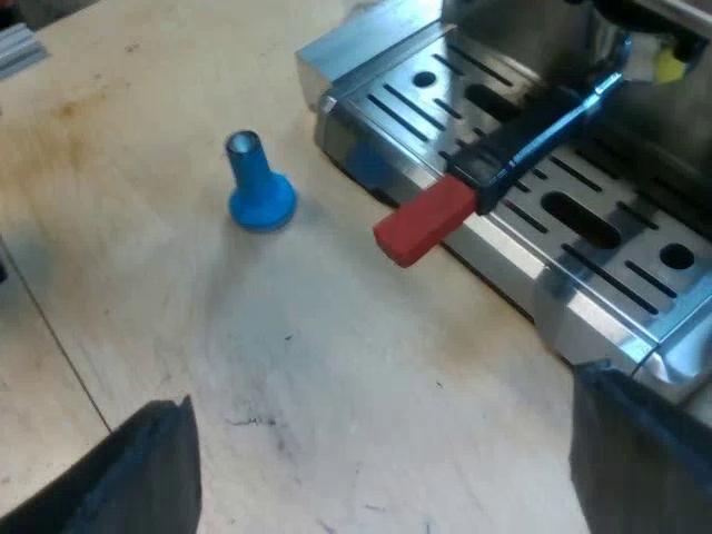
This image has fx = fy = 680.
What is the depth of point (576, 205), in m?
0.422
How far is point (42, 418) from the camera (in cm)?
43.7
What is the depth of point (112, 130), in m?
0.590
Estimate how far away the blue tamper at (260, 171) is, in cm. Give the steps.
Physical span ≈ 7.0 cm
Edge pixels: (258, 136), (264, 230)
Apparent span = √((264 − 258)² + (230 − 136)²) = 94 px
Depth = focal length × physical span ÷ apparent span = 680 × 7.0 ÷ 94 = 50.6 cm
